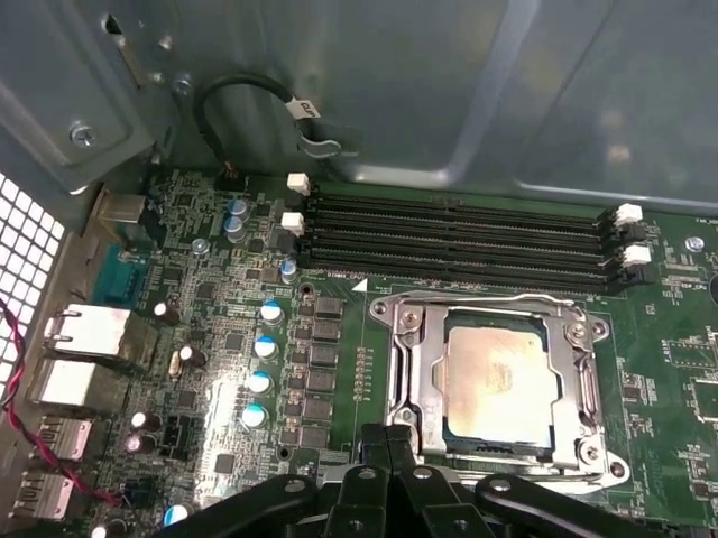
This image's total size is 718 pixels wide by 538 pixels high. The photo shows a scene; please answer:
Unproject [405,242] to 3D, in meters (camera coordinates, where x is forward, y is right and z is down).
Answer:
(0.198, 0.022, -0.014)

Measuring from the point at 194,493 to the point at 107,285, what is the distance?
0.288 ft

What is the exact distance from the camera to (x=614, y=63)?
144 millimetres

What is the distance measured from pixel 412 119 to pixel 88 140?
116mm

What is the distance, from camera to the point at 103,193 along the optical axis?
0.174 metres

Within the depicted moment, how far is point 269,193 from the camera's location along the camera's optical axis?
211 millimetres

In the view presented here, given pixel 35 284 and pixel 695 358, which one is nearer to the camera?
pixel 35 284

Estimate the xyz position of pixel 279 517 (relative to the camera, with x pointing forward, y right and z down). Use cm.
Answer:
(9.4, -1.6, 5.2)

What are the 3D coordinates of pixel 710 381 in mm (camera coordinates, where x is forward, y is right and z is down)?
(183, 147, 45)

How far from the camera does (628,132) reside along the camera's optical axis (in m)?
0.172

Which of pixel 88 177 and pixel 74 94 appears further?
pixel 88 177

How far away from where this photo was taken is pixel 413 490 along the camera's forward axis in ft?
0.349

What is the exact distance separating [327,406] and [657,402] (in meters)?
0.134

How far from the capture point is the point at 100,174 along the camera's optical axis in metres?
0.158

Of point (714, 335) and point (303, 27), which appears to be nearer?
point (303, 27)

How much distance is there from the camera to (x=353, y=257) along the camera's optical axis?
195 millimetres

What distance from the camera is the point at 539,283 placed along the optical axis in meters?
0.195

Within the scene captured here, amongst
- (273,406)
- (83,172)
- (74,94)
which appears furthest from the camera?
(273,406)

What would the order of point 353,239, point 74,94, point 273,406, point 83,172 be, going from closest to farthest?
point 74,94, point 83,172, point 273,406, point 353,239

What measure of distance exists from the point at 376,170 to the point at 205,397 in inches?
4.95

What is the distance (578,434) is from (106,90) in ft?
0.660

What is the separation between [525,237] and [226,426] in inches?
5.95

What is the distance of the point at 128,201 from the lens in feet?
0.579
